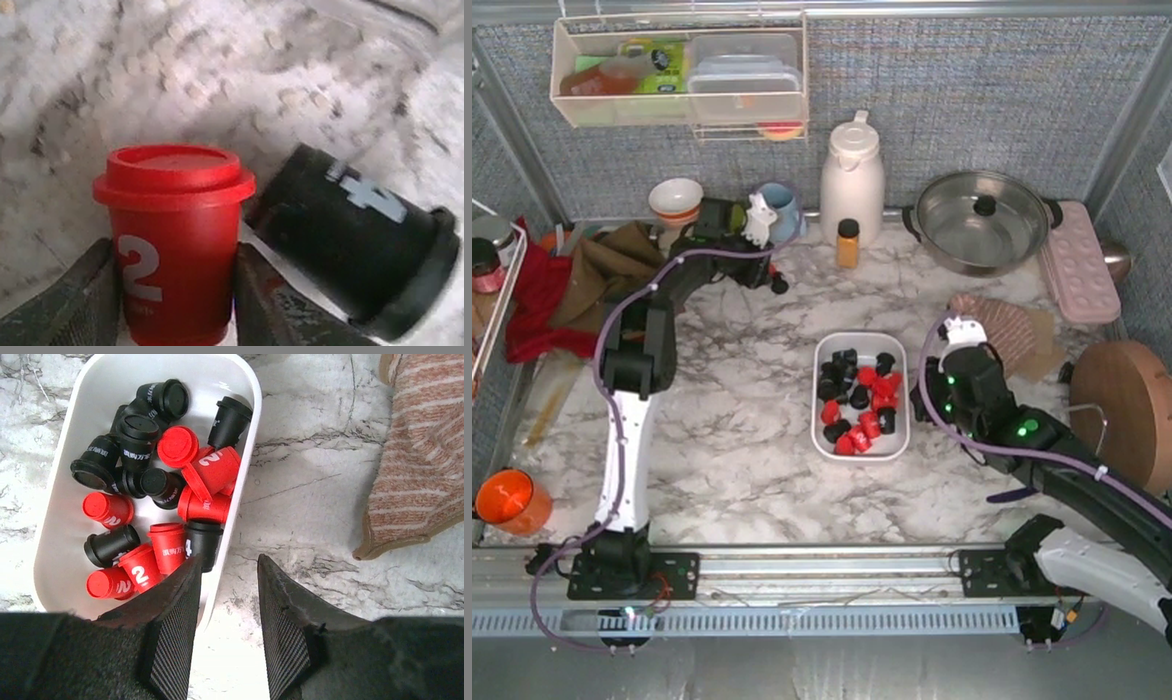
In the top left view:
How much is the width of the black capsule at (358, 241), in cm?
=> Approximately 2.7 centimetres.
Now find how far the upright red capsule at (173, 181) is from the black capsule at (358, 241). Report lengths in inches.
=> Around 1.6 inches.
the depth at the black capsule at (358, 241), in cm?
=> It's 12.6 centimetres away.
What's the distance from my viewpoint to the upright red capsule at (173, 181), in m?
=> Its depth is about 0.119 metres.
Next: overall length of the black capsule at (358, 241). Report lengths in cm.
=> around 4.2 centimetres
